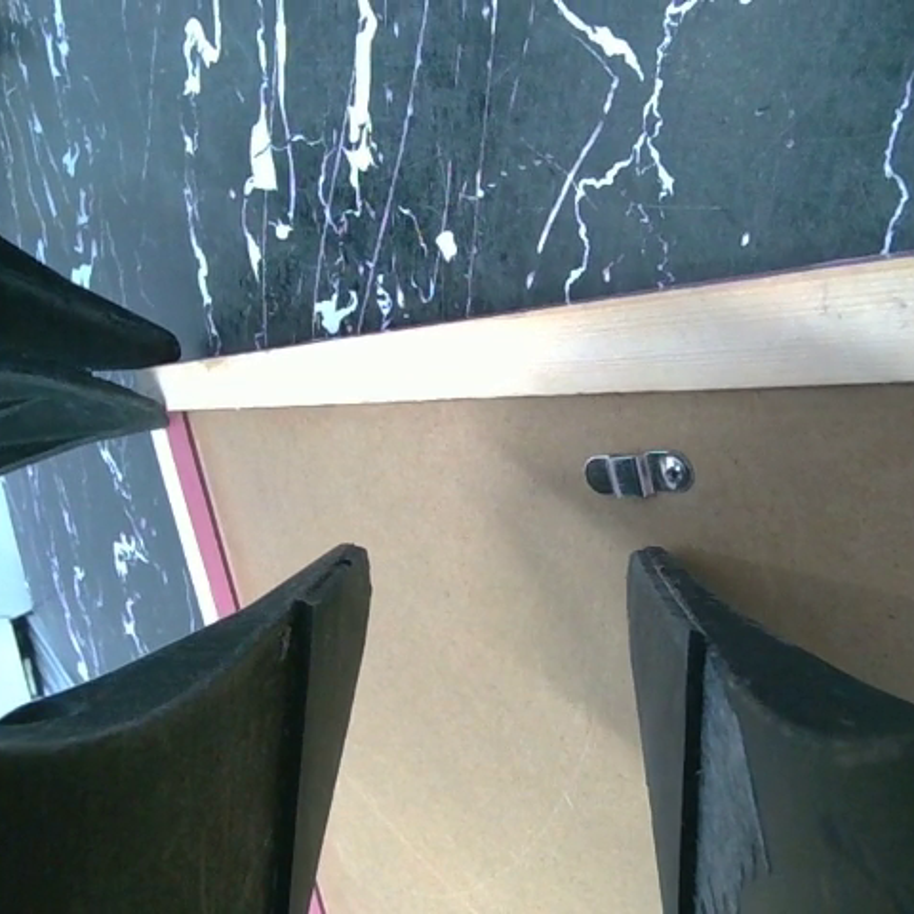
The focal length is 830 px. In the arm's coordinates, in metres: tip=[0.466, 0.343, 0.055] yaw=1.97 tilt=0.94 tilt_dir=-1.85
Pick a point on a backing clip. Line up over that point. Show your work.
Backing clip: pixel (640, 475)
Spot straight below the gripper: (580, 527)
Error right in the picture: about 0.015 m
Error up in the picture: about 0.015 m
Picture right, in the arm's axes = (cos(yaw), sin(yaw)) = (cos(1.97), sin(1.97)) = (-0.389, 0.921)
Picture up, in the arm's axes = (-sin(yaw), cos(yaw)) = (-0.921, -0.389)
Move = error right * picture right + error up * picture up = 0.015 * (-0.389, 0.921) + 0.015 * (-0.921, -0.389) = (-0.020, 0.008) m
New position = tip + move = (0.466, 0.343) + (-0.020, 0.008) = (0.446, 0.351) m
Length of the move = sqrt((-0.020)^2 + 0.008^2) = 0.022 m
Lined up to begin with (within 0.02 m)? 0.022 >= 0.02, so no
